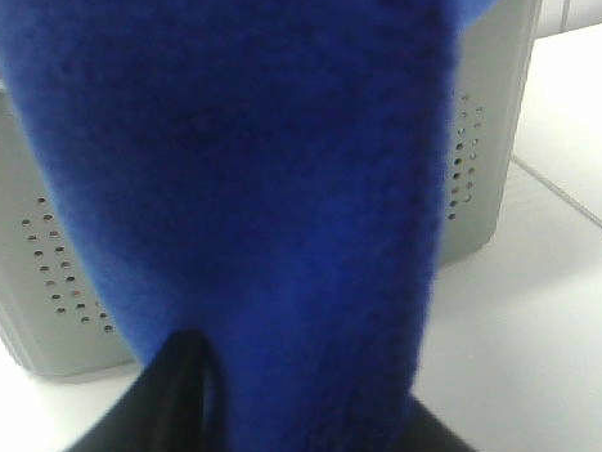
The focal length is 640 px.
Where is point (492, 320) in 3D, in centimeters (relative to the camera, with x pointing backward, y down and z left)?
(-38.3, 5.4, -11.0)

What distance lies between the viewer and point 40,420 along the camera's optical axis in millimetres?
346

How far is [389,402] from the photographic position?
3.57 inches

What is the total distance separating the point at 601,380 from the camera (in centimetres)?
34.6

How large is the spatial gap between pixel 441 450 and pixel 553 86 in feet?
1.895

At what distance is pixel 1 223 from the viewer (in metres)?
0.293

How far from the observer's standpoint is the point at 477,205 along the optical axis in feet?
1.286

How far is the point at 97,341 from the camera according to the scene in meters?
0.353

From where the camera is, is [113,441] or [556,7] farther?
[556,7]

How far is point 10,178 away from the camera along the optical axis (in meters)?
0.279

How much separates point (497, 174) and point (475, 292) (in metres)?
0.073

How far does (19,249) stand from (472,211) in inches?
10.01

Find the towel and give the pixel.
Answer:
(234,153)

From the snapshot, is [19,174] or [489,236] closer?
[19,174]

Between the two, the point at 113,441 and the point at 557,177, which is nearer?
the point at 113,441

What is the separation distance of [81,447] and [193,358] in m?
0.028

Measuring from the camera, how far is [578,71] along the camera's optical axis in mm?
617

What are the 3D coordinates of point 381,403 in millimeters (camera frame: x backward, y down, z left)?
(-91, 24, -11)
